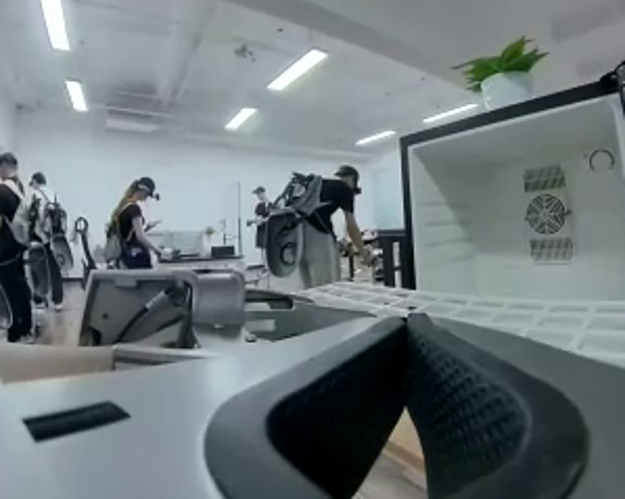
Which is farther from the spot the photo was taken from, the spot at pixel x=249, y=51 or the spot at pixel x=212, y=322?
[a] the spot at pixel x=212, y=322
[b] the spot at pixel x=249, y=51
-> b
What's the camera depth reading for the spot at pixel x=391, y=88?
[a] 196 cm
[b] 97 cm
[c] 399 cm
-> c
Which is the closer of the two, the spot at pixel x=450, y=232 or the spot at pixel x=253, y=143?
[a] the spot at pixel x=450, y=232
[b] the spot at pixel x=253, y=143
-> a
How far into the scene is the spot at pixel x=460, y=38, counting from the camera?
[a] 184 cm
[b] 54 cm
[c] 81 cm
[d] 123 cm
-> a
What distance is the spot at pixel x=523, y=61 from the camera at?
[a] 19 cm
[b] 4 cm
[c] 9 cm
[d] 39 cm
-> d
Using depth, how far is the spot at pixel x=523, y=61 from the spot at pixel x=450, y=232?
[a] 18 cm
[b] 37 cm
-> b
